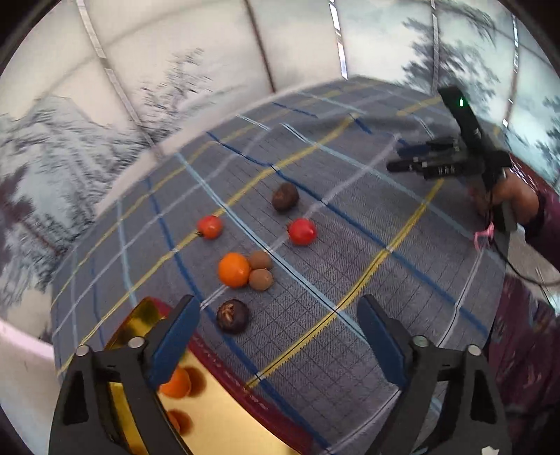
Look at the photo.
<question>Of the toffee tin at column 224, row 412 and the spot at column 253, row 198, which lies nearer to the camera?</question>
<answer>It looks like the toffee tin at column 224, row 412 is nearer.</answer>
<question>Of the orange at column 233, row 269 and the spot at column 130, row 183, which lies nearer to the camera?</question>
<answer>It looks like the orange at column 233, row 269 is nearer.</answer>
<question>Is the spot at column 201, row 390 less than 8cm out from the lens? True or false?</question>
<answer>false</answer>
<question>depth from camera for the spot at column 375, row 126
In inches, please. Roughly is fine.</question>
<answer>That's 14in.</answer>
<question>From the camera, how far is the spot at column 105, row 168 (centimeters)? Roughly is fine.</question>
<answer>It's about 48cm away.</answer>
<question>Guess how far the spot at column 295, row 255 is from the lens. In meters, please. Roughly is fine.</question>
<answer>It's 0.25m away.</answer>
